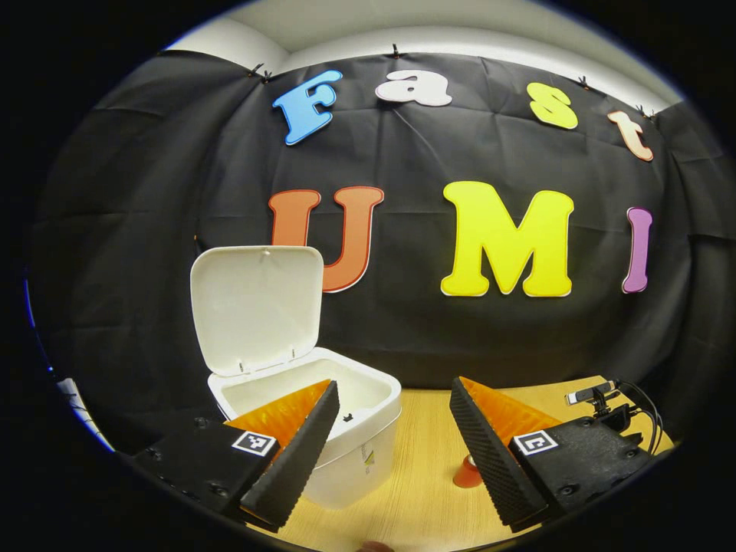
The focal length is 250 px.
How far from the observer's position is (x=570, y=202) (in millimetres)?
433

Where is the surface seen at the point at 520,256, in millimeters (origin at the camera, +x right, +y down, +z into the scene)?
(338, -52, 471)

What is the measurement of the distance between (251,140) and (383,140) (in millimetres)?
421

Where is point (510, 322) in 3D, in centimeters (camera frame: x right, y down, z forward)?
(32.8, 12.4, 49.1)

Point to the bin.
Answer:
[358, 458]

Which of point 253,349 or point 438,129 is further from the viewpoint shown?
point 438,129

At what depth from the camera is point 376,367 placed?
58.0 centimetres

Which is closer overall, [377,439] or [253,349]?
[377,439]

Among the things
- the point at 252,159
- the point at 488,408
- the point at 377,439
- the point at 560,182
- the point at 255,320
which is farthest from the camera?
the point at 252,159

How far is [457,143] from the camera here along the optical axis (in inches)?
19.71

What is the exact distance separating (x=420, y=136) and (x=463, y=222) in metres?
0.285

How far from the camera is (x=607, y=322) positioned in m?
0.413

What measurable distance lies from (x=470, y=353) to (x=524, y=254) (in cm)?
29.6

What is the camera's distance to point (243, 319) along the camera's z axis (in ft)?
0.879

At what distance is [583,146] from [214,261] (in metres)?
0.924

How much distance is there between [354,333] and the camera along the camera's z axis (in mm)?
573

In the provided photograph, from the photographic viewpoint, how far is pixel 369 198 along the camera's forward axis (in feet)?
1.825

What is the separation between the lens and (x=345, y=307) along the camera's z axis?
57.2 centimetres
